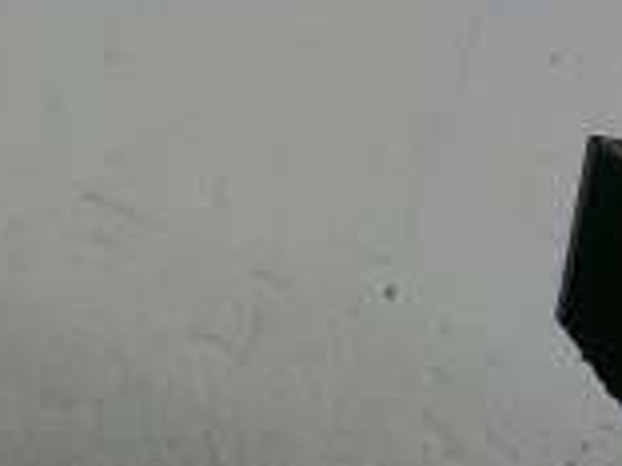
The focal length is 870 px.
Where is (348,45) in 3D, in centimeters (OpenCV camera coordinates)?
(0.9, -4.7, 22.1)

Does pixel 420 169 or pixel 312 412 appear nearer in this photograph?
pixel 312 412

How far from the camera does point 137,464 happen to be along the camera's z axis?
0.489 ft

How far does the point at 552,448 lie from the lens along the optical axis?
167 millimetres

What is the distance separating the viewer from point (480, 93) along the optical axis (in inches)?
8.62

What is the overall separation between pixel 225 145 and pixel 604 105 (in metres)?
0.10

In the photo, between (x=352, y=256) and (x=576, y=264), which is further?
(x=352, y=256)

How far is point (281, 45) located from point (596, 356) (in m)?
0.13

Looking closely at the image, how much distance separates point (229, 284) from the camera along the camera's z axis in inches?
6.84

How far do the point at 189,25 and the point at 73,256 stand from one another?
0.07 meters

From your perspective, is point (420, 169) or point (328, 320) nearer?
point (328, 320)

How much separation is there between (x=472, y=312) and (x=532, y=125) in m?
0.06

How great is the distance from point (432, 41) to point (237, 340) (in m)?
0.10

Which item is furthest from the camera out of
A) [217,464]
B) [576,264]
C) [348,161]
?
[348,161]

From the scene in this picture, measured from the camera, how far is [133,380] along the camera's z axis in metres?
0.16

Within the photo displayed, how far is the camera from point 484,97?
0.717 feet

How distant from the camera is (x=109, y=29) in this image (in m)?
0.21

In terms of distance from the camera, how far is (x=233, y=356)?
16.5 cm

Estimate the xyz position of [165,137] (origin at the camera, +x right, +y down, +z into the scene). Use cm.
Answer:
(-3.3, -2.2, 19.3)

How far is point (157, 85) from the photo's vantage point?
7.95 inches

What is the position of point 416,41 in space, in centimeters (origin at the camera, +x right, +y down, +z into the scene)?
(2.6, -4.8, 22.6)

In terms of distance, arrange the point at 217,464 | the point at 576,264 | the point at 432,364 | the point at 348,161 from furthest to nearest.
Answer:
the point at 348,161
the point at 432,364
the point at 217,464
the point at 576,264

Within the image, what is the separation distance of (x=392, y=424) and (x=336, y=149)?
66 mm
